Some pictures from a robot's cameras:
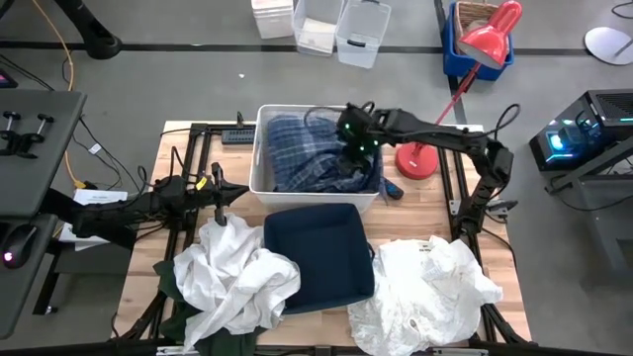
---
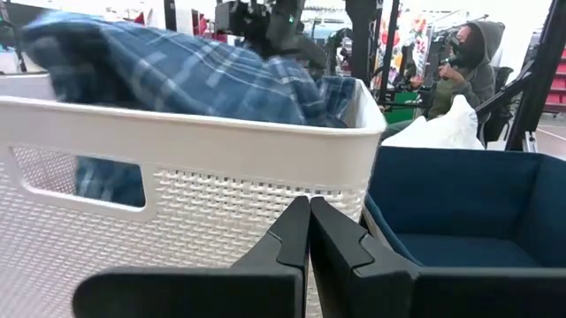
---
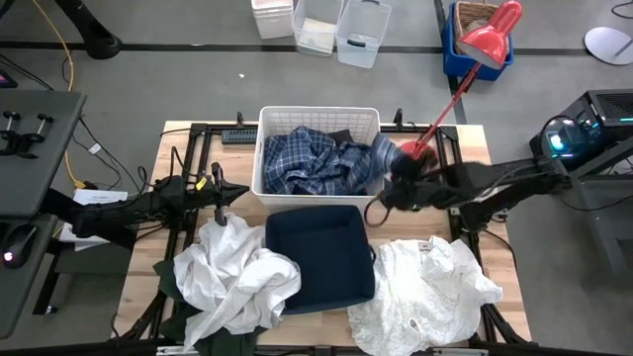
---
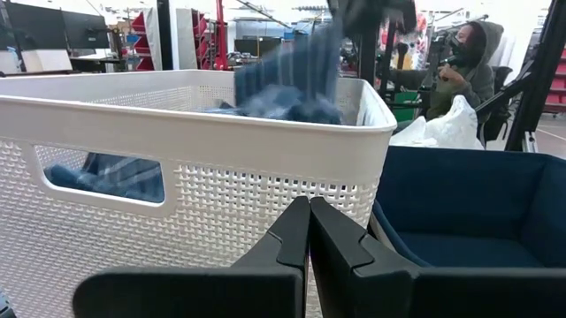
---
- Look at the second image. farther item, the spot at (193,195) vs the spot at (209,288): the spot at (193,195)
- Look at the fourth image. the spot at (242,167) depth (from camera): 13.9 centimeters
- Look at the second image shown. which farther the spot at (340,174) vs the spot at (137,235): the spot at (137,235)
